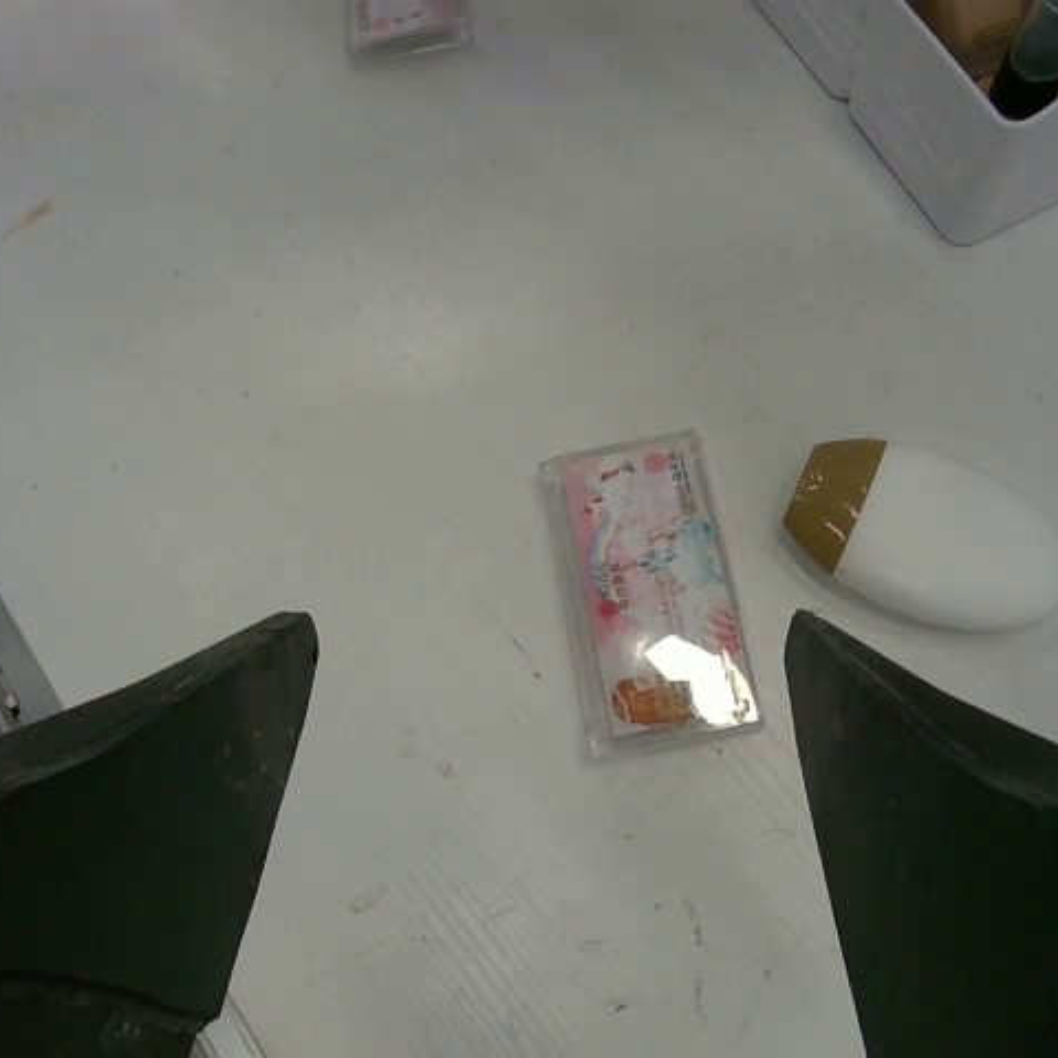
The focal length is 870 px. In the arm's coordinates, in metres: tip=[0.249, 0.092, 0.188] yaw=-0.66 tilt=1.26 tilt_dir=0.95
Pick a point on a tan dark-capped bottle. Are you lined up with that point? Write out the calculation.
Tan dark-capped bottle: pixel (1037, 62)
Spot straight below the gripper: (618, 765)
Error right in the image ≈ 0.151 m
Error up in the image ≈ 0.223 m
Image right, in the arm's axes = (cos(yaw), sin(yaw)) = (cos(-0.66), sin(-0.66)) = (0.790, -0.613)
Image up, in the arm's axes = (-sin(yaw), cos(yaw)) = (0.613, 0.790)
Move = error right × image right + error up × image up = 0.151 × (0.790, -0.613) + 0.223 × (0.613, 0.790) = (0.256, 0.084) m
New position = tip + move = (0.249, 0.092) + (0.256, 0.084) = (0.505, 0.176) m
Length of the move = √(0.256² + 0.084²) = 0.269 m
Lined up (within 0.02 m)? 0.269 ≥ 0.02, so no
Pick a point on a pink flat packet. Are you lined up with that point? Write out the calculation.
Pink flat packet: pixel (649, 591)
Spot straight below the gripper: (618, 765)
Error right in the image ≈ 0.013 m
Error up in the image ≈ 0.060 m
Image right, in the arm's axes = (cos(yaw), sin(yaw)) = (cos(-0.66), sin(-0.66)) = (0.790, -0.613)
Image up, in the arm's axes = (-sin(yaw), cos(yaw)) = (0.613, 0.790)
Move = error right × image right + error up × image up = 0.013 × (0.790, -0.613) + 0.060 × (0.613, 0.790) = (0.047, 0.039) m
New position = tip + move = (0.249, 0.092) + (0.047, 0.039) = (0.296, 0.131) m
Length of the move = √(0.047² + 0.039²) = 0.061 m
Lined up (within 0.02 m)? 0.061 ≥ 0.02, so no
